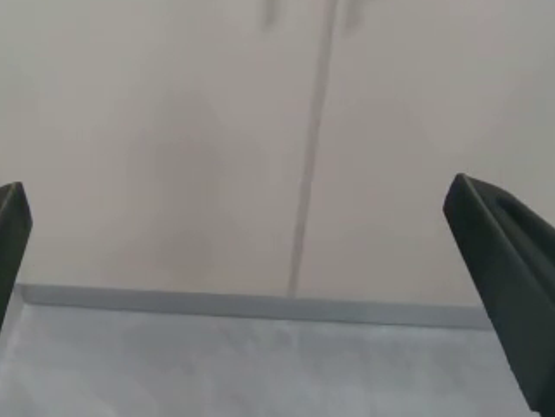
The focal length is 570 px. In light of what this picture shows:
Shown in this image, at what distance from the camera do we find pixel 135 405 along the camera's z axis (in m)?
0.782

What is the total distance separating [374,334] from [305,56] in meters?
0.499

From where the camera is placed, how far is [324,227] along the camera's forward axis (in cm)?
74.7

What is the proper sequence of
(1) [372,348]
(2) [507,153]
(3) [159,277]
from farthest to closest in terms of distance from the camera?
(1) [372,348], (3) [159,277], (2) [507,153]

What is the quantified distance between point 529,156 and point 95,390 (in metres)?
0.655

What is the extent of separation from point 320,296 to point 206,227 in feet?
0.680

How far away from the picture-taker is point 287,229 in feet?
2.449

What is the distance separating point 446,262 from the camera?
0.793 metres

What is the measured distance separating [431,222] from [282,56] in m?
0.301

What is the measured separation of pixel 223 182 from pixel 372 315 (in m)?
0.377

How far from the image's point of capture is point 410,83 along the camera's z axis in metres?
0.628

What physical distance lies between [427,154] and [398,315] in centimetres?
33.7

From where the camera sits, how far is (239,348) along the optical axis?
87.3 centimetres

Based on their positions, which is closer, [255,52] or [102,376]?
[255,52]

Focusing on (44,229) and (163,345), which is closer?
(44,229)

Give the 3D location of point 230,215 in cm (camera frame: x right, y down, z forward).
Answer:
(-6.1, 1.0, 72.7)

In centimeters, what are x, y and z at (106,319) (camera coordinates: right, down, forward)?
(-27.9, 18.2, 88.6)

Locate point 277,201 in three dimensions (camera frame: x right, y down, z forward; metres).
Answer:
(-0.001, -0.008, 0.718)

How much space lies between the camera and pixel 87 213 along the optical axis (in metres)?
0.711

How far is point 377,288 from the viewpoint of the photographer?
82.1cm

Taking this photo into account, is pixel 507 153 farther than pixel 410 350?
No

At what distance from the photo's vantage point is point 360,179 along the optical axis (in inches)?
27.69

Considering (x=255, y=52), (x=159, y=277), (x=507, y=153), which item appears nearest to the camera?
(x=255, y=52)
